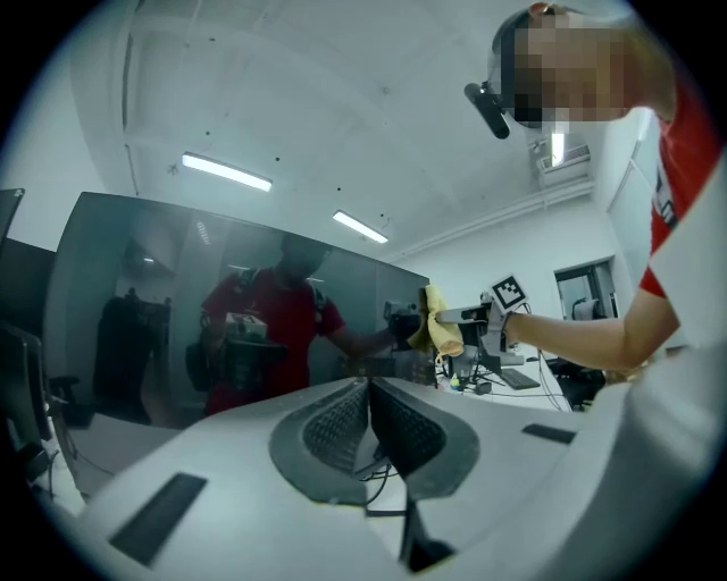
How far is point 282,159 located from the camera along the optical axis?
201.8 centimetres

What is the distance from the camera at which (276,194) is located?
8.411 ft

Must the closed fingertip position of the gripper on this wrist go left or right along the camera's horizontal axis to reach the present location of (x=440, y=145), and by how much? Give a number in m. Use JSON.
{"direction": "right", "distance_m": 1.038}

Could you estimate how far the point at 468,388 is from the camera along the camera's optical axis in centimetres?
75.7

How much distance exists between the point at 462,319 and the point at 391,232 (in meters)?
3.804

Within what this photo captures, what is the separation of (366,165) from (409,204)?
1.178 metres

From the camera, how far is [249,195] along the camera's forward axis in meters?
2.437

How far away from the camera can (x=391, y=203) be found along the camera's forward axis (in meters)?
3.051

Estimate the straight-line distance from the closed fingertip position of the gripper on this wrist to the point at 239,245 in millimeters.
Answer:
192

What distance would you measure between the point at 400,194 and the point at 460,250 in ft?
5.289

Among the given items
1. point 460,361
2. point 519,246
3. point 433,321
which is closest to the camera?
point 433,321

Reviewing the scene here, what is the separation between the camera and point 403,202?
301.2 cm

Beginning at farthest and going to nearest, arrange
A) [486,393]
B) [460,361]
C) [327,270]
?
[460,361], [486,393], [327,270]

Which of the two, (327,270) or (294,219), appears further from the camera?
(294,219)

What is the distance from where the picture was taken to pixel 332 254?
0.243 meters

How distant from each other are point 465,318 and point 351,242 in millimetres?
3997

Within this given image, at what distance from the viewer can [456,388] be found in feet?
2.493

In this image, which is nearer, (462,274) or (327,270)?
(327,270)

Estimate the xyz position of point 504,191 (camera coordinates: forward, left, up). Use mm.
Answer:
(2395, -2581, 1832)

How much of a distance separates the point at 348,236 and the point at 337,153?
6.378 feet

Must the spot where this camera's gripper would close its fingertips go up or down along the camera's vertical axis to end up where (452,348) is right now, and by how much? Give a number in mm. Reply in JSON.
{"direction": "down", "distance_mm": 70}

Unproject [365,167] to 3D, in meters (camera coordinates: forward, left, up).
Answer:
(2.307, 0.006, 1.885)

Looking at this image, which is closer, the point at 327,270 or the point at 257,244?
the point at 257,244

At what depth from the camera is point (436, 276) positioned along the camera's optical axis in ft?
11.200

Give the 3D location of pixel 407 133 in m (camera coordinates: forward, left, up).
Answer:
(1.752, -0.546, 2.059)

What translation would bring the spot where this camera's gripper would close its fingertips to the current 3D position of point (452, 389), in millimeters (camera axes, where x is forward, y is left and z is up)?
(644, -440, -464)

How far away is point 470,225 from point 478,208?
533 millimetres
